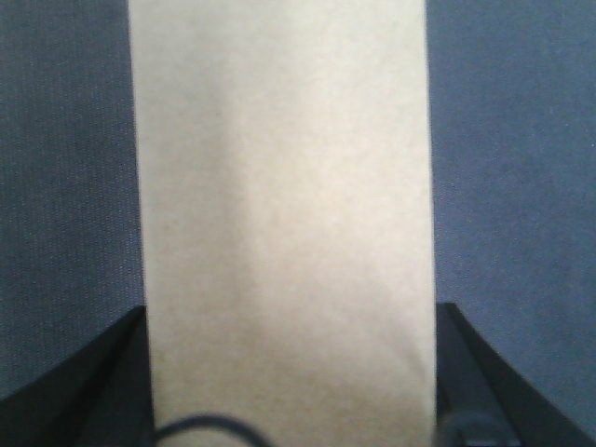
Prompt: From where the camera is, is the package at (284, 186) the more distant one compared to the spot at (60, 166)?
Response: No.

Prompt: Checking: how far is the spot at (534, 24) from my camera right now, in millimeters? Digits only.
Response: 270

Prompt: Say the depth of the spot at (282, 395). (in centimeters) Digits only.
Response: 7.7

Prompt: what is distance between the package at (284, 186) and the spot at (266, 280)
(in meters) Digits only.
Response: 0.016

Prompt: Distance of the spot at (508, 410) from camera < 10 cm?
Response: Yes.

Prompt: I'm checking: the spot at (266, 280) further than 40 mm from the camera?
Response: Yes.

